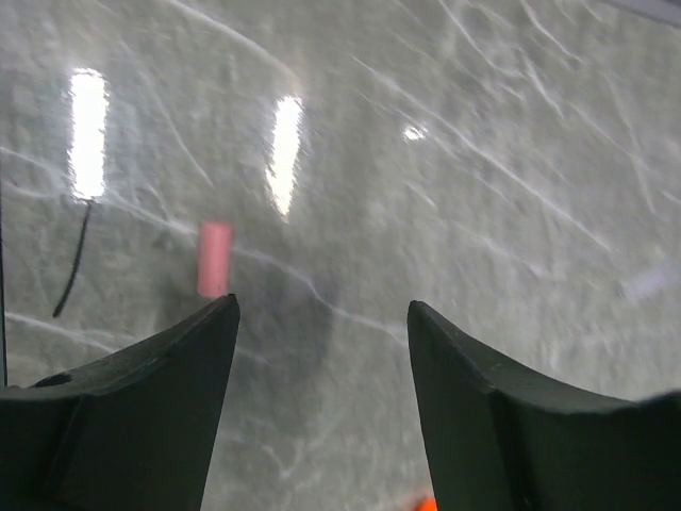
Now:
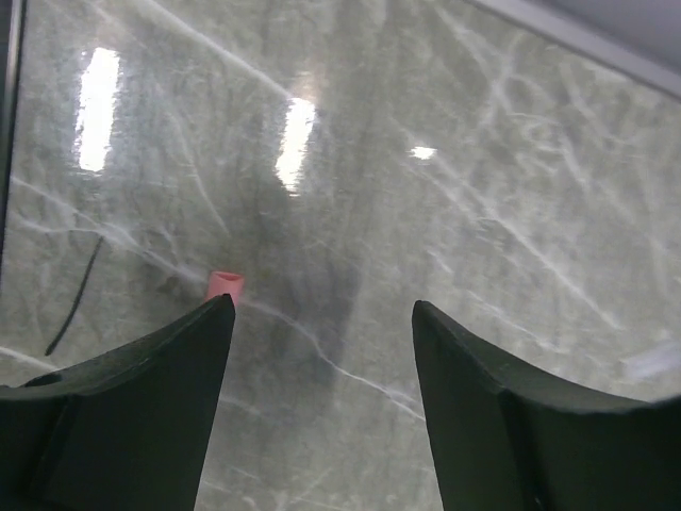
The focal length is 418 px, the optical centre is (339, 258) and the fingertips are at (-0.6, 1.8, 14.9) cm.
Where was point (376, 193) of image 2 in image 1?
[349, 132]
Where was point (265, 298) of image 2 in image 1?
[256, 245]
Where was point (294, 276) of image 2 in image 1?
[280, 221]
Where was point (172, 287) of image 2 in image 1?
[166, 242]
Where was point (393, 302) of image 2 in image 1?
[381, 240]
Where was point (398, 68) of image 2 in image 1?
[354, 8]
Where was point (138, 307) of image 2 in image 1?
[136, 264]
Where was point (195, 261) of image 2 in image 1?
[184, 214]
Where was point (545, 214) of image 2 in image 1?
[520, 139]
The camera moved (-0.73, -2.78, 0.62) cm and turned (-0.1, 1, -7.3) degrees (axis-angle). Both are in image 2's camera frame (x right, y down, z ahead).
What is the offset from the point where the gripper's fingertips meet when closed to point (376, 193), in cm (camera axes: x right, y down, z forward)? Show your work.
In image 1: (349, 132)
Lens distortion: small
Without the rotation = (349, 132) rotated by (0.1, -1, 7.3) degrees = (358, 133)
Disparity in y = 133 − 193 = -60 px
Pixels from centre = 133 − 258 = -125 px
Depth = (focal length × move down − pixels from centre × move ahead) / disparity = (418 × (-2.78) − (-125) × 0.62) / (-60) = (-1162.04 − (-77.5)) / (-60) = -1084.54 / (-60) = 18.1 cm
Right of the camera = (x − centre x) × depth / focal length = (376 − 339) × 18.1 / 418 = 1.6 cm
Down from the camera = (y − centre y) × depth / focal length = (193 − 258) × 18.1 / 418 = -2.8 cm
From the fingertips = (right, down, depth) − fingertips = (1.6, -2.8, 18.1) − (-0.6, 1.8, 14.9) = (2.2, -4.6, 3.2) cm
Between the fingers? no
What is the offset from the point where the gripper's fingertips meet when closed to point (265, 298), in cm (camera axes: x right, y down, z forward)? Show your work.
In image 1: (256, 245)
Lens distortion: small
Without the rotation = (256, 245) rotated by (0.1, -1, 7.3) degrees = (251, 233)
Disparity in y = 233 − 298 = -65 px
Pixels from centre = 233 − 258 = -25 px
Depth = (focal length × move down − pixels from centre × move ahead) / disparity = (418 × (-2.78) − (-25) × 0.62) / (-65) = (-1162.04 − (-15.5)) / (-65) = -1146.54 / (-65) = 17.6 cm
Right of the camera = (x − centre x) × depth / focal length = (265 − 339) × 17.6 / 418 = -3.1 cm
Down from the camera = (y − centre y) × depth / focal length = (298 − 258) × 17.6 / 418 = 1.7 cm
From the fingertips = (right, down, depth) − fingertips = (-3.1, 1.7, 17.6) − (-0.6, 1.8, 14.9) = (-2.5, -0.1, 2.7) cm
Between the fingers? no
